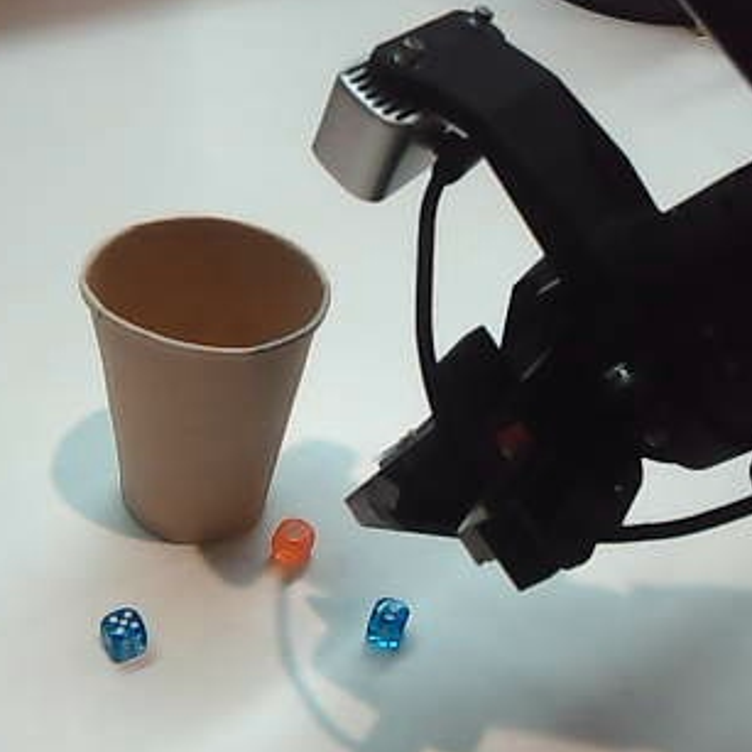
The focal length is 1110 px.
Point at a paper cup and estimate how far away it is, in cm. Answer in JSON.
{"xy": [209, 307], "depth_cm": 38.4}
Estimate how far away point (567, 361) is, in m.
0.258
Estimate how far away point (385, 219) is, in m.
0.561
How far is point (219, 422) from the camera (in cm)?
34.0
